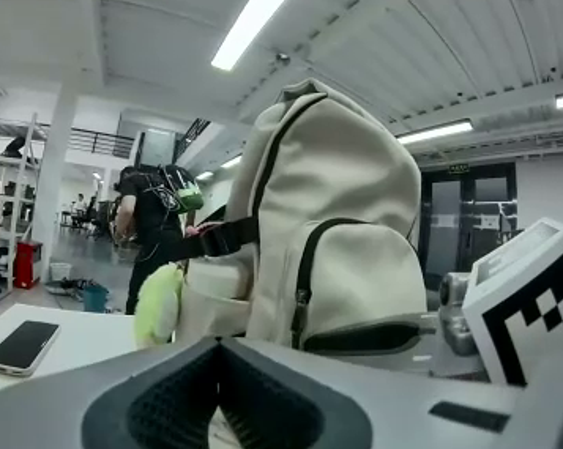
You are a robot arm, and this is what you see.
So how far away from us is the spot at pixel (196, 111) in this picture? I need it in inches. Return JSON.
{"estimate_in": 122.0}

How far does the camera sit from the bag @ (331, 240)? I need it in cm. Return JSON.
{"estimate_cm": 22.5}

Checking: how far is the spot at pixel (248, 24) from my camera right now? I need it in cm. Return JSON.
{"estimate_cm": 141.4}

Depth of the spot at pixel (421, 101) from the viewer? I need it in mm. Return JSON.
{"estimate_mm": 2900}

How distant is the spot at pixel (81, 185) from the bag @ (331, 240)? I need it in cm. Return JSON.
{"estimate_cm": 545.6}

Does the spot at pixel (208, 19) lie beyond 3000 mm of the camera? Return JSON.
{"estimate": false}

